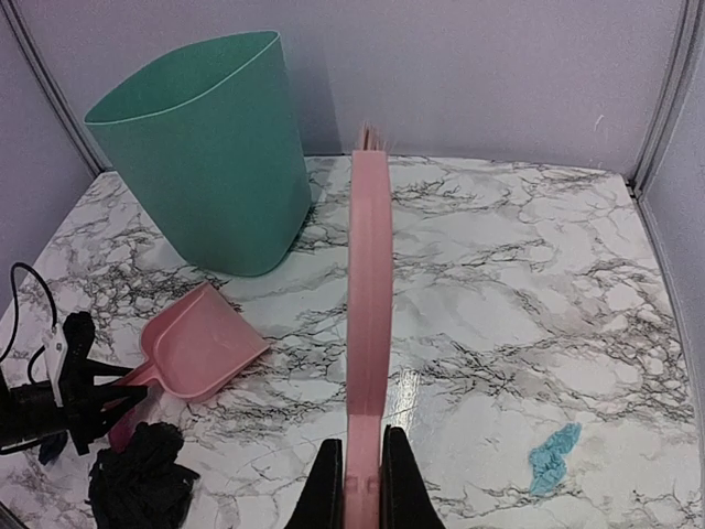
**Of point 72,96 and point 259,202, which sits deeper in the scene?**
It would be point 72,96.

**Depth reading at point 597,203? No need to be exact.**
Somewhere near 484 millimeters.

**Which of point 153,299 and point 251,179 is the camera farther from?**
Point 153,299 sits farther back.

